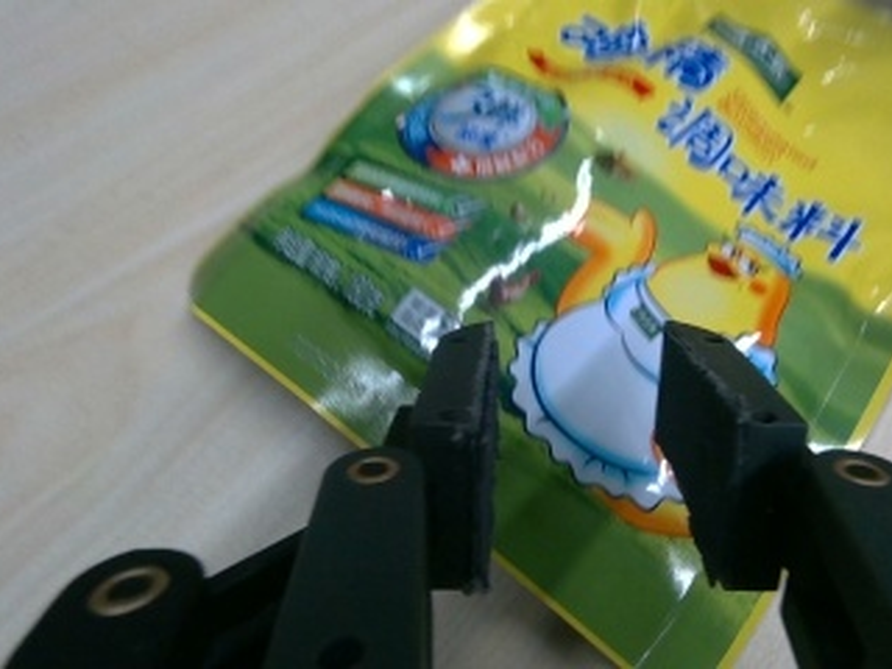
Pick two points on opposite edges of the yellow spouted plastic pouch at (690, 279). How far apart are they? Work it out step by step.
Real size ≈ 14.7 cm
Edge pixels: (377, 89), (885, 397)
Apparent size = √((885 − 377)² + (397 − 89)²) = 594 px
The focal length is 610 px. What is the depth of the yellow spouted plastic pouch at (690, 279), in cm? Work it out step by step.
Distance from the camera = focal length × real size ÷ apparent size = 610 × 14.7 ÷ 594 = 15.1 cm
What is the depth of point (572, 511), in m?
0.114
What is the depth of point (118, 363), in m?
0.138
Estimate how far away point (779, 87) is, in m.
0.172
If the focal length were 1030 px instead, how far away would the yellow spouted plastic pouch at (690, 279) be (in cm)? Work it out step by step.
Distance from the camera = focal length × real size ÷ apparent size = 1030 × 14.7 ÷ 594 = 25.5 cm
